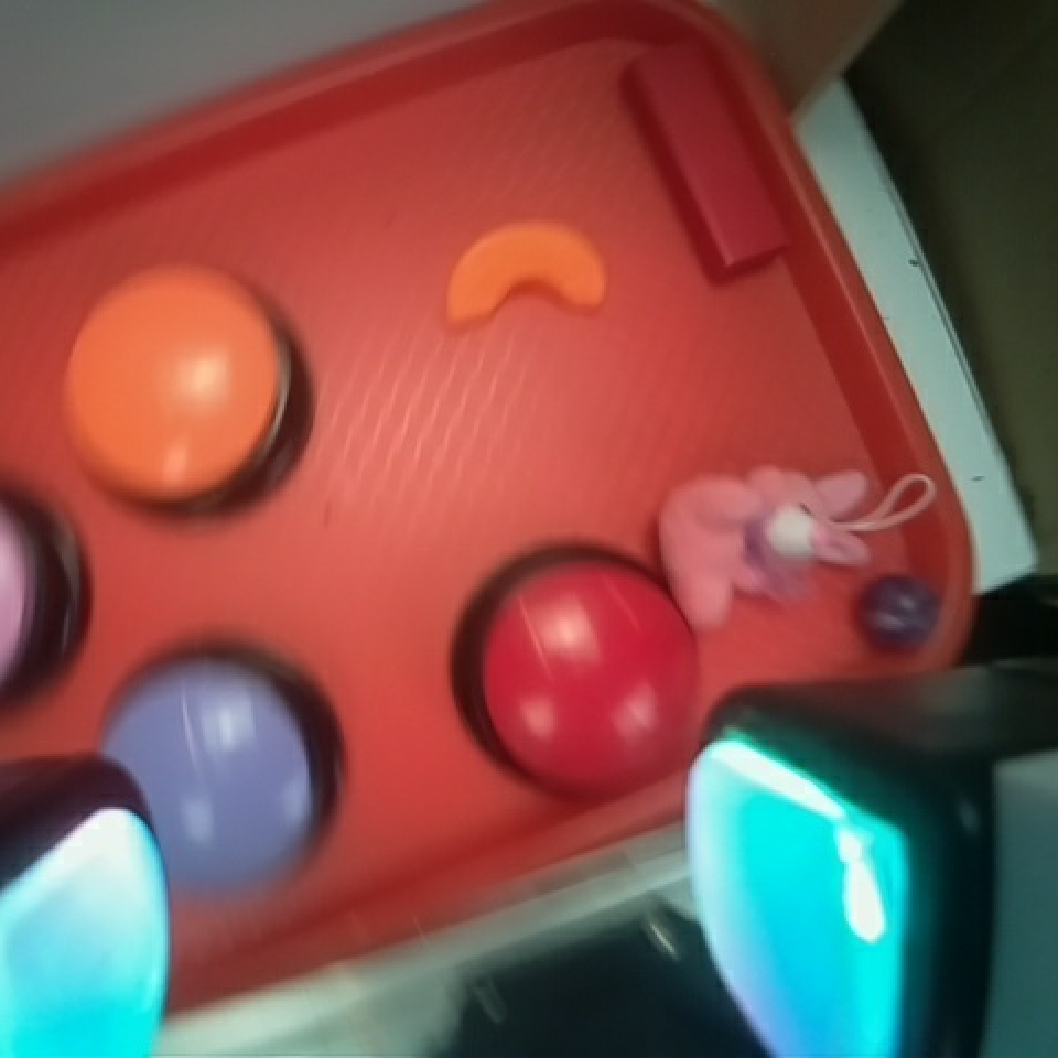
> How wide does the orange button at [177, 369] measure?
approx. 3.0 inches
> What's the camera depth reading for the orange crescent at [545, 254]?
approx. 10.8 inches
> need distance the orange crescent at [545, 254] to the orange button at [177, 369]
approx. 5.6 inches
